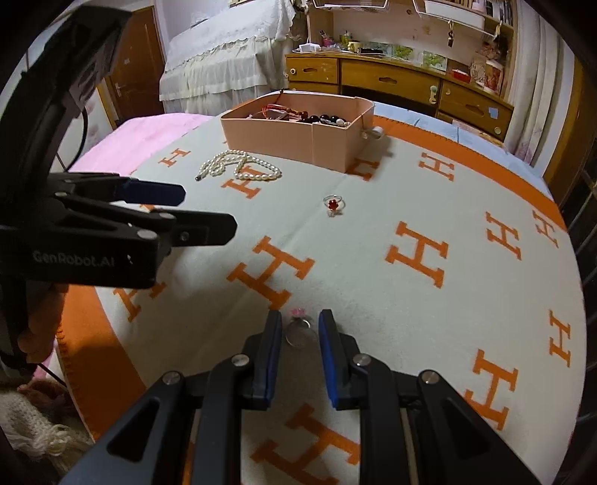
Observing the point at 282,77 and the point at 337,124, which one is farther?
the point at 282,77

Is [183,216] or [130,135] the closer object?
[183,216]

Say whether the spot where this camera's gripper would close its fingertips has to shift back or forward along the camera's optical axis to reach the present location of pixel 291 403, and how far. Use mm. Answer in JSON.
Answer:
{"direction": "back", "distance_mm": 26}

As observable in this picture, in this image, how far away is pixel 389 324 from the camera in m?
0.124

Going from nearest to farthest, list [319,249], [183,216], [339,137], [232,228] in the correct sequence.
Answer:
[183,216], [232,228], [319,249], [339,137]

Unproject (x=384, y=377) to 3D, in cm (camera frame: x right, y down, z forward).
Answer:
(2.9, 4.1, 6.5)

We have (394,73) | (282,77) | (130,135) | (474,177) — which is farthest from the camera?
(282,77)

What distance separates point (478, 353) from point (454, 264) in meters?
0.070

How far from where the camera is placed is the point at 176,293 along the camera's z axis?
14.8cm

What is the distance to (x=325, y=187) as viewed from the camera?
20.2 cm

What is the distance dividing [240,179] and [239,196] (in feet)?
0.099

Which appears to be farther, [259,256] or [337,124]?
[337,124]

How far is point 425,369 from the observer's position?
105 millimetres

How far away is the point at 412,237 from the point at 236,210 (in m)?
0.149

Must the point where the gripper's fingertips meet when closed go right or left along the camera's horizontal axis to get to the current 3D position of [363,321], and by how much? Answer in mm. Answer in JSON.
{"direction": "right", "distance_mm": 37}

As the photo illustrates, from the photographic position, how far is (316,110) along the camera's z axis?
0.292m

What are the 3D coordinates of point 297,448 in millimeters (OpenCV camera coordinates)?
(-1, 99, 87)

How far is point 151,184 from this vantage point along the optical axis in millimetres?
144

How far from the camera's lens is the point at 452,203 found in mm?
183

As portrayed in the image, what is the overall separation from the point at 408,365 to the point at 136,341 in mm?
180

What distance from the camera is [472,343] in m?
0.108

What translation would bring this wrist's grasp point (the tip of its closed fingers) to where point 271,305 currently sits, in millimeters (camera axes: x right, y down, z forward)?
(-19, -6, 9)

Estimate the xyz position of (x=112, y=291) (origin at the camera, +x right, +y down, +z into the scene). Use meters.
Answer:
(-0.168, 0.031, 0.153)

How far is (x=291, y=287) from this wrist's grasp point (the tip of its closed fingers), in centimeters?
2.4

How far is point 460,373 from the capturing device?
99 millimetres

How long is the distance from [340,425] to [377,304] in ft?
0.246

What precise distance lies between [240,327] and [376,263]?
0.098m
